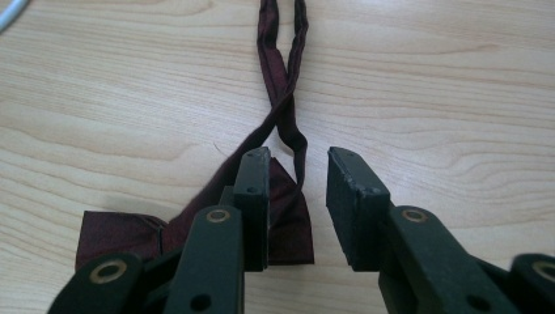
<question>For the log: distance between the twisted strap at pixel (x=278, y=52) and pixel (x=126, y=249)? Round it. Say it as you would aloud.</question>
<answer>Five inches.</answer>
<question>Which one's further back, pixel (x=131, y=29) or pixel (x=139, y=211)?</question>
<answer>Pixel (x=131, y=29).</answer>
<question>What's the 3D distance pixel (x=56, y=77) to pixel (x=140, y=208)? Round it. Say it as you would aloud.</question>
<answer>Four inches.</answer>
